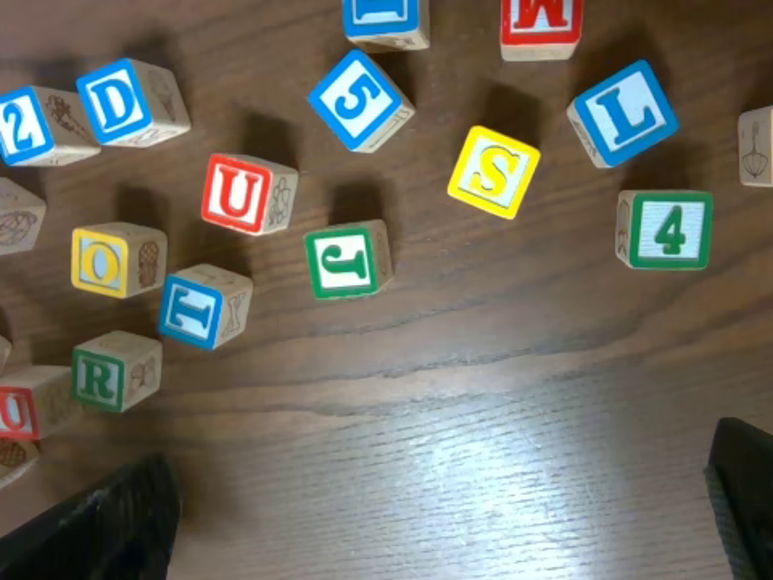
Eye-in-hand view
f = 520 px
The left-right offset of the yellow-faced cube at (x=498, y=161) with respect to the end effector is 28 mm to the right.
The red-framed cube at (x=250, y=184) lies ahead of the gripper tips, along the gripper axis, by 154 mm.
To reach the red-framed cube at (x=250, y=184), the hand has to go left.
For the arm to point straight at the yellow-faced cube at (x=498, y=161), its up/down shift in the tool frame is 30 mm up.
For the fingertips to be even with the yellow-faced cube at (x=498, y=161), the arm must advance 139 mm.
